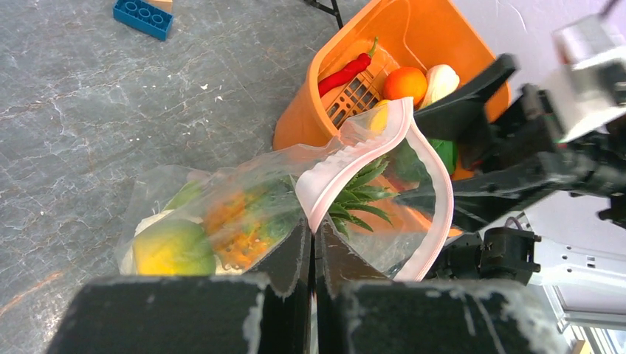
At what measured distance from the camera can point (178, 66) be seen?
43.6 cm

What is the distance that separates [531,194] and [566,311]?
71.0 centimetres

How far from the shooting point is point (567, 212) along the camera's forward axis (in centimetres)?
69.7

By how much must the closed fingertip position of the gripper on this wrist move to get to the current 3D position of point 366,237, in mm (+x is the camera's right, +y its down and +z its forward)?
(39, 27, 98)

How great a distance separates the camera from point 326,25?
60.2 centimetres

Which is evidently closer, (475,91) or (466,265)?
(475,91)

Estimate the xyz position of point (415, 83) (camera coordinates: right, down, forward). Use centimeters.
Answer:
(16.9, -16.3, 54.8)

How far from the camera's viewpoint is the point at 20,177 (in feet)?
1.055

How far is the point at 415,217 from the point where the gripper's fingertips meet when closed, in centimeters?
12.8

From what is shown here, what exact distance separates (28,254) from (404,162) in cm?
36.5

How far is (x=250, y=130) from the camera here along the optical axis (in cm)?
46.4

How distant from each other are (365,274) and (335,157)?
0.096 metres

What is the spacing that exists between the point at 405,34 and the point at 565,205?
516 millimetres

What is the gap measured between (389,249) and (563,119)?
16.0 centimetres

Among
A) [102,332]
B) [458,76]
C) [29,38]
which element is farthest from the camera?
[458,76]

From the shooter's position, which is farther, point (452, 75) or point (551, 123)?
point (452, 75)

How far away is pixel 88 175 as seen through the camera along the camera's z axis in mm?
351

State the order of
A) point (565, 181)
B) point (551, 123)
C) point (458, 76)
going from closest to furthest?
point (565, 181) < point (551, 123) < point (458, 76)

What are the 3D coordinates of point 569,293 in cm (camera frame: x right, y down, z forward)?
(56.4, 25.8, 70.8)

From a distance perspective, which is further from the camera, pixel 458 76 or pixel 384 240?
pixel 458 76

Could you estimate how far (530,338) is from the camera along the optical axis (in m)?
0.030

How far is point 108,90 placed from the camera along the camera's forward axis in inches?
15.13

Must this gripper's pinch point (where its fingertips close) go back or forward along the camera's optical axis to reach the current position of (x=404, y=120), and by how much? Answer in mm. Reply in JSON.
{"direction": "forward", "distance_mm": 43}

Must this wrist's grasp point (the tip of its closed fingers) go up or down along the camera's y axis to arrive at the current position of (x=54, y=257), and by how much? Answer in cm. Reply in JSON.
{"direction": "down", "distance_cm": 6.2}

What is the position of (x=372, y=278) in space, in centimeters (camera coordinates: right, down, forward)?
(1.3, 2.4, 7.6)

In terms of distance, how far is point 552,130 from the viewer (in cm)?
22.9

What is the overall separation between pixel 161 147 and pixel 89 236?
4.96 inches
